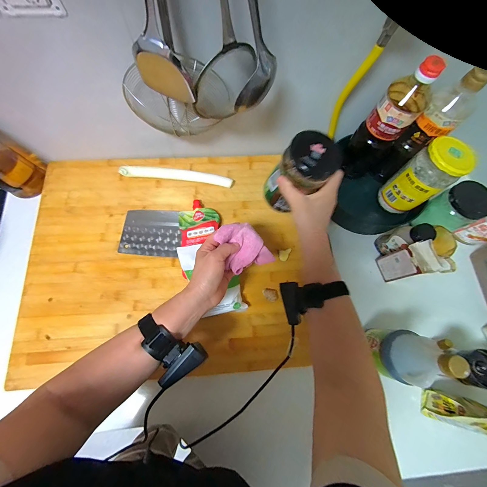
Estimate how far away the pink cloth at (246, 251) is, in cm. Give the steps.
Edge pixels: (221, 226), (241, 272)
Physical span ~ 8.8 cm
Span in the image = sqrt((241 - 221)**2 + (272 - 226)**2) = 50 px
Focal length ~ 240 px
Distance from the camera = focal length * physical span / span in the image = 240 * 8.8 / 50 = 42.2 cm
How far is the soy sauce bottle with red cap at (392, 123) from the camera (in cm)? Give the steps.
Edge pixels: (442, 57), (342, 170)
Physical span ~ 30.6 cm
Span in the image = sqrt((442 - 342)**2 + (170 - 57)**2) = 151 px
Distance from the camera = focal length * physical span / span in the image = 240 * 30.6 / 151 = 48.6 cm
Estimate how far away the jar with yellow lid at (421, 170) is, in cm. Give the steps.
Edge pixels: (379, 204), (468, 145)
Physical span ~ 22.4 cm
Span in the image = sqrt((468 - 379)**2 + (204 - 145)**2) = 107 px
Distance from the camera = focal length * physical span / span in the image = 240 * 22.4 / 107 = 50.2 cm
